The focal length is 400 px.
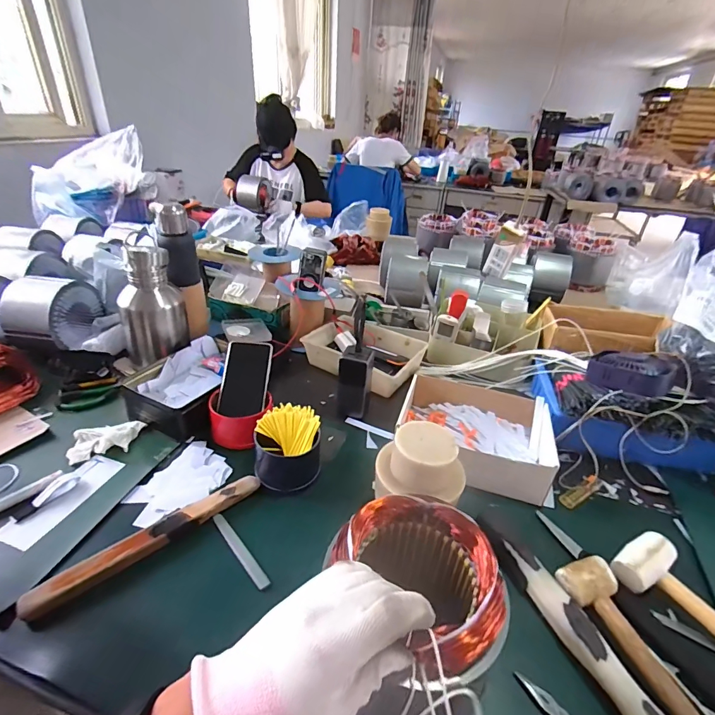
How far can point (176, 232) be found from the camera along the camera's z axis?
0.835 m

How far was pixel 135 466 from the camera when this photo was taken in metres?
0.611

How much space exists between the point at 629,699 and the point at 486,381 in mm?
574

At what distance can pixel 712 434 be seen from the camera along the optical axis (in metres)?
0.627

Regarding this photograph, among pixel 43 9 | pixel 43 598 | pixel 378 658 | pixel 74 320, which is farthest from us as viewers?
pixel 43 9

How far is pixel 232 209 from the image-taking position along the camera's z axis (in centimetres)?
153.5

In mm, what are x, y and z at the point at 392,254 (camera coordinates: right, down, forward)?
(104, -308, 1181)

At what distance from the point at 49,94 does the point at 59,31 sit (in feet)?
0.885

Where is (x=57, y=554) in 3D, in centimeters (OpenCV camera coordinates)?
(-36.5, 23.9, 48.1)

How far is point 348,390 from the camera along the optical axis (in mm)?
728

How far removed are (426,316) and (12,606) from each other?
37.14 inches

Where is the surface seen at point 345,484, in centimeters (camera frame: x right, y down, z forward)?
(-2.0, 20.5, 64.2)

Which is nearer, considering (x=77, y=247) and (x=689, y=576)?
(x=689, y=576)

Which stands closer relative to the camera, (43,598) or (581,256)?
(43,598)

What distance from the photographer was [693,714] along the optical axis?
1.252 ft

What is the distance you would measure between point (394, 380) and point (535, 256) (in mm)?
786

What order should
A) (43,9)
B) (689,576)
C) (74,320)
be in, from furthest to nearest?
(43,9) > (74,320) > (689,576)

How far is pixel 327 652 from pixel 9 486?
57.8 cm

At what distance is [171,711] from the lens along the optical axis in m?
0.251

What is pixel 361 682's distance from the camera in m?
0.256

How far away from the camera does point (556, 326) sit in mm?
838

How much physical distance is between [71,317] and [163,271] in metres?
0.234

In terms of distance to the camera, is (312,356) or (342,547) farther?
(312,356)
